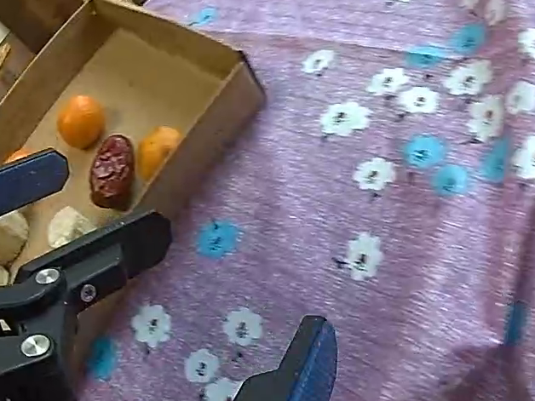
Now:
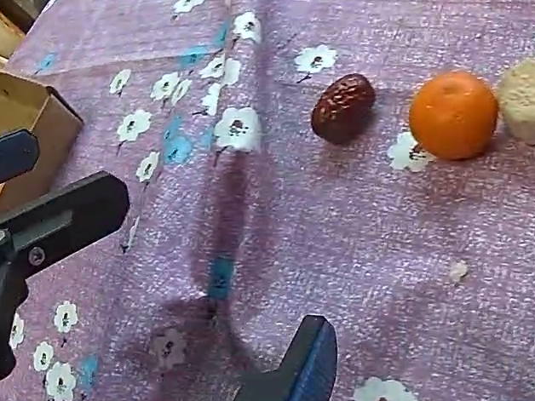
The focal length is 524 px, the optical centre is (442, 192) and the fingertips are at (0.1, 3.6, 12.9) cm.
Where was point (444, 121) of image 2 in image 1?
out of view
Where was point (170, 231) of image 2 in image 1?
[456, 267]
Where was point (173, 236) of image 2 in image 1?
[459, 273]
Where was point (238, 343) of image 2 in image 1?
[525, 400]
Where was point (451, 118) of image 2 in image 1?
out of view
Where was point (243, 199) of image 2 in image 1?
out of view
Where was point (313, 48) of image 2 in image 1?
out of view
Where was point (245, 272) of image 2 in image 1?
out of view
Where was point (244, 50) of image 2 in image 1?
out of view
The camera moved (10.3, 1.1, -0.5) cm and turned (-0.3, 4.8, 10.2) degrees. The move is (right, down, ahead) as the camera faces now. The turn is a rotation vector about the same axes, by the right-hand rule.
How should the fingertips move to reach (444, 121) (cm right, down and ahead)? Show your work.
In image 1: out of view, so can't triangulate
Estimated depth: about 19.1 cm
Right of the camera = (x - centre x) * depth / focal length = (444 - 442) * 19.1 / 524 = 0.1 cm
Down from the camera = (y - centre y) * depth / focal length = (121 - 192) * 19.1 / 524 = -2.6 cm
Offset = (right, down, depth) - fingertips = (0.1, -2.6, 19.1) - (0.1, 3.6, 12.9) = (0.0, -6.2, 6.2) cm
If I closed now, would that point be between the fingertips? no
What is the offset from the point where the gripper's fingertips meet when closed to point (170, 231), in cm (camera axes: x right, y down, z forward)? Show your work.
In image 1: (456, 267)
Lens distortion: too large to triangulate
Estimated depth: about 20.8 cm
Right of the camera: about -11.9 cm
Down from the camera: about 1.7 cm
Offset = (right, down, depth) - fingertips = (-11.9, 1.7, 20.8) - (0.1, 3.6, 12.9) = (-12.0, -1.9, 7.9) cm
If I closed now, would that point be between the fingertips? no
